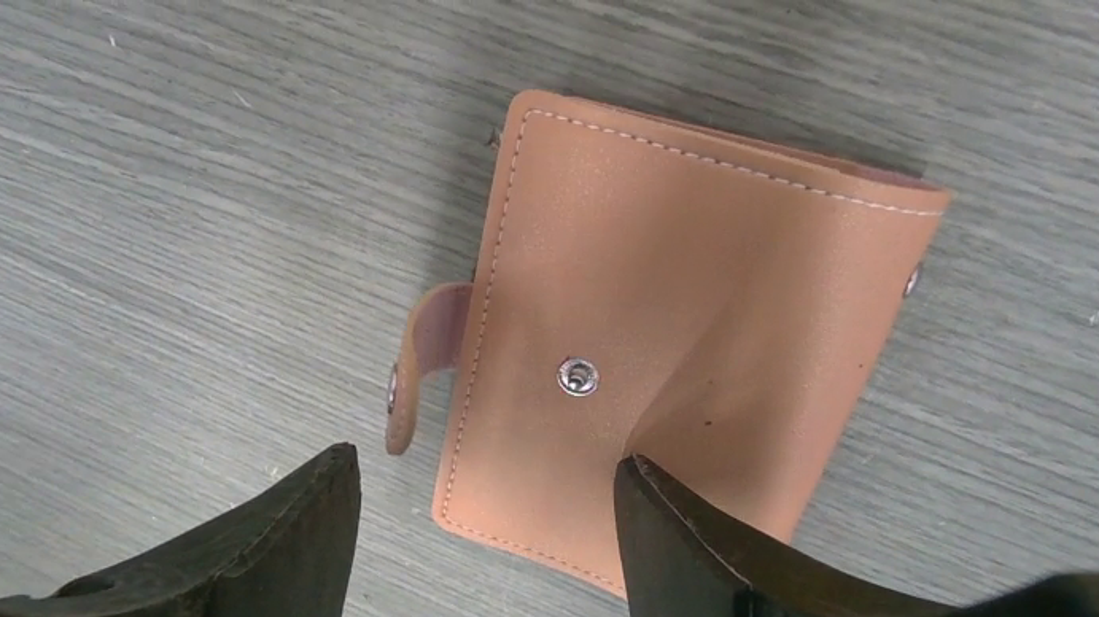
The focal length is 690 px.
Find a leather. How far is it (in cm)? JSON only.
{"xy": [700, 258], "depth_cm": 12.3}
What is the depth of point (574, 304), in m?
0.134
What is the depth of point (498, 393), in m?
0.147
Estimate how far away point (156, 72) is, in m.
0.158
